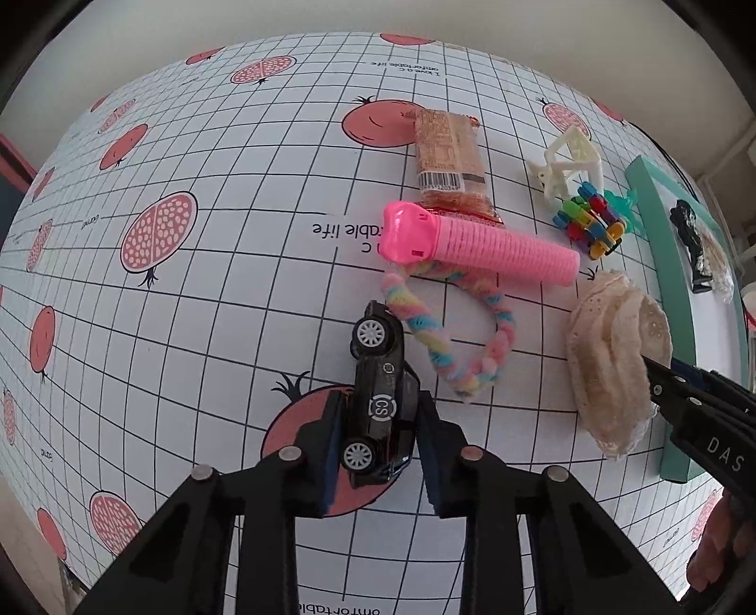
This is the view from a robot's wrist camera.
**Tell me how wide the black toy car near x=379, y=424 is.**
24 mm

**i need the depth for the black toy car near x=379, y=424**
97 mm

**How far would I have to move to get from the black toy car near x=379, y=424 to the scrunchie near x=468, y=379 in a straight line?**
51 mm

